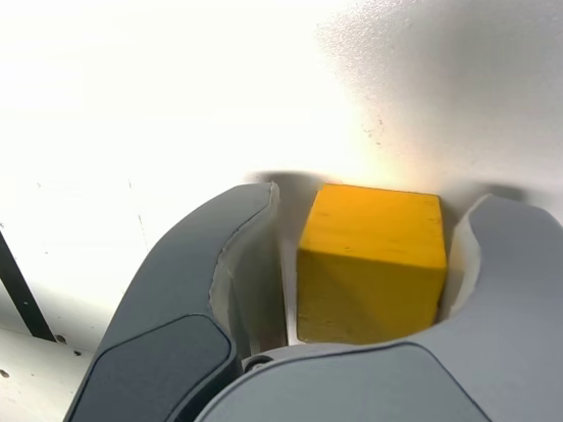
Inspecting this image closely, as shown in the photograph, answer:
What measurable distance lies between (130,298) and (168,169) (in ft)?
0.287

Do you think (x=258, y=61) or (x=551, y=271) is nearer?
(x=551, y=271)

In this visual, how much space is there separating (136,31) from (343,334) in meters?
0.120

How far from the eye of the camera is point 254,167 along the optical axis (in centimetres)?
14.9

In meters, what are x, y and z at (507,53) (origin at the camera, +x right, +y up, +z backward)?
(0.061, 0.043, -0.109)

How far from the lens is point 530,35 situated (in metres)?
0.106

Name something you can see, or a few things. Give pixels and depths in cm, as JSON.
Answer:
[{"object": "yellow cube", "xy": [372, 263], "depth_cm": 10.7}]

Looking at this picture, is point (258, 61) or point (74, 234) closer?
point (258, 61)

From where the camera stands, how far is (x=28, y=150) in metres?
0.175

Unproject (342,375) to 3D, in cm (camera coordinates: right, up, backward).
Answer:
(0.9, -2.4, -5.7)

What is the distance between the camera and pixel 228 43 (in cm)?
12.7

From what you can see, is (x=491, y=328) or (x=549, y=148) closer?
(x=491, y=328)

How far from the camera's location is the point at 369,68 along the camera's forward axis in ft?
0.395

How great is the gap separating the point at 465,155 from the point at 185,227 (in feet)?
0.291

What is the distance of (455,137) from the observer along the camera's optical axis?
0.124 m

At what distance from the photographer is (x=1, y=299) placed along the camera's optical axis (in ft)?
0.816

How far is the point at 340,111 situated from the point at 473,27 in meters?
0.043

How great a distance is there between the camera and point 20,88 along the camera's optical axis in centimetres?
15.8
